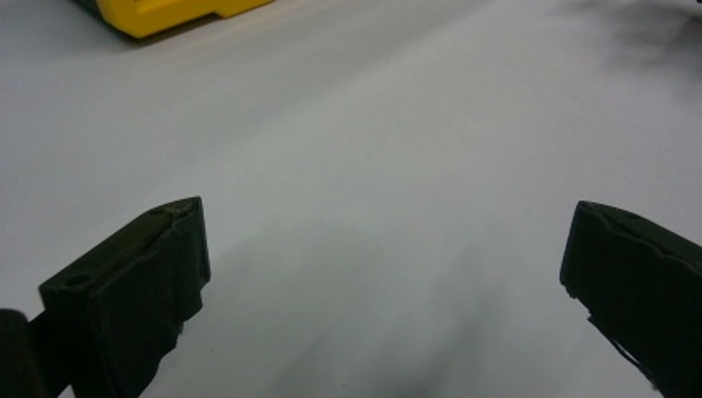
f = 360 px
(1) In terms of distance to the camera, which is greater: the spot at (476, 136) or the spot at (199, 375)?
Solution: The spot at (476, 136).
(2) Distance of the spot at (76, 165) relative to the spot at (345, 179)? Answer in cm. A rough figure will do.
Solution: 13cm.
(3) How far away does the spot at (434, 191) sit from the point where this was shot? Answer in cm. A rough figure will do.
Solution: 18cm.
